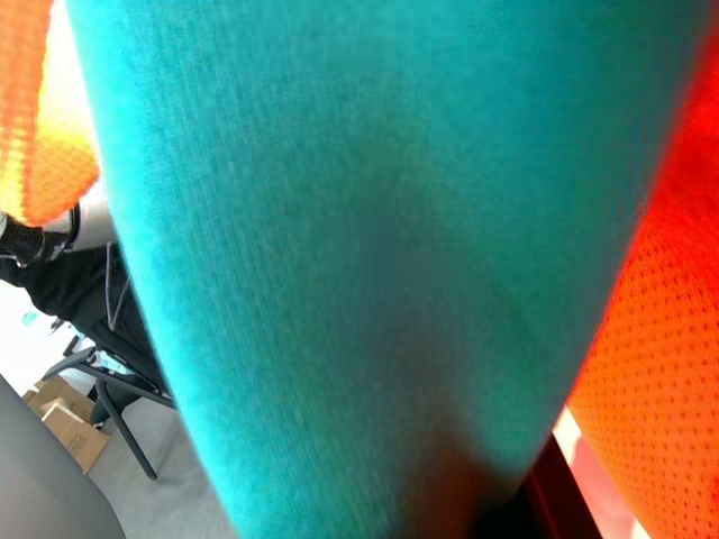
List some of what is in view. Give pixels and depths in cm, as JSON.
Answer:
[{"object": "teal strap", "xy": [372, 246], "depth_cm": 4.6}]

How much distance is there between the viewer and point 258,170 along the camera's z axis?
0.139 feet

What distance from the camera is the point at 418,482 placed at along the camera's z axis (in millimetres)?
54

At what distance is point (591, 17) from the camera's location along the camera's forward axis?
0.04 meters

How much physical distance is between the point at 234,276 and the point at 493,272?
0.03 meters

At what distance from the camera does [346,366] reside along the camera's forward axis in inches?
1.91

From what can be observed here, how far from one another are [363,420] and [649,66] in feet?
0.16

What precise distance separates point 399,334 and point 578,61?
3.3 cm

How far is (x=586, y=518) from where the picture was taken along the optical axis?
0.06 metres

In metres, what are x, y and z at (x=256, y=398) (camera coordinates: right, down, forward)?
(-0.011, 0.014, 0.049)

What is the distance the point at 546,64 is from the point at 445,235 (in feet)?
0.06

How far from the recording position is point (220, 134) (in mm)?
42

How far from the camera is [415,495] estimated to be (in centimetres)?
5.5

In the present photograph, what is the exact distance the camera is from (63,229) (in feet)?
0.91

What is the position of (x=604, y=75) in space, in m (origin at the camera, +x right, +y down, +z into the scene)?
(0.026, -0.020, 0.045)
